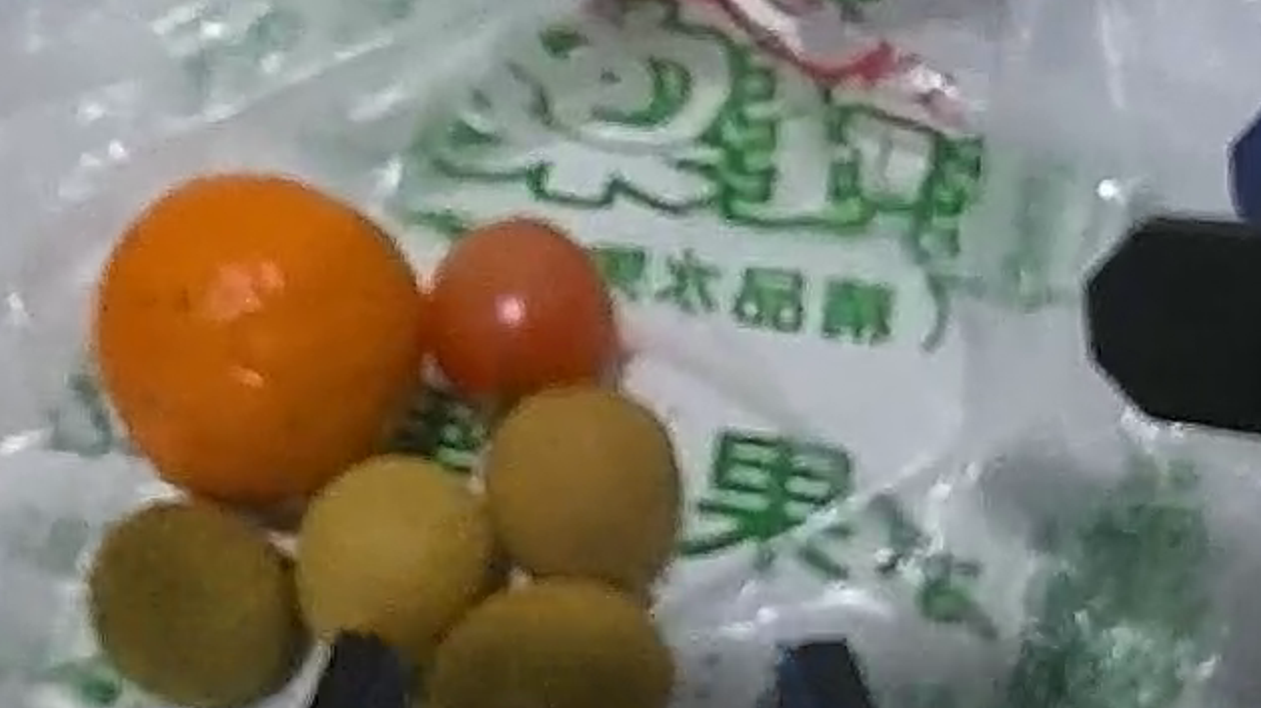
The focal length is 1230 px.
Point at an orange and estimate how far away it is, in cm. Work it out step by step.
Location: (263, 319)
Opposite edges: (257, 177), (257, 505)
Size in pixels = 505 − 177 = 328 px
True size ≈ 4.0 cm
Distance from the camera = focal length × true size ÷ size in pixels = 1230 × 4.0 ÷ 328 = 15.0 cm
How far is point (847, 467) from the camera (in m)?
0.168
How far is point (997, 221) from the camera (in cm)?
19.1
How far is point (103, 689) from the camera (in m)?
0.149
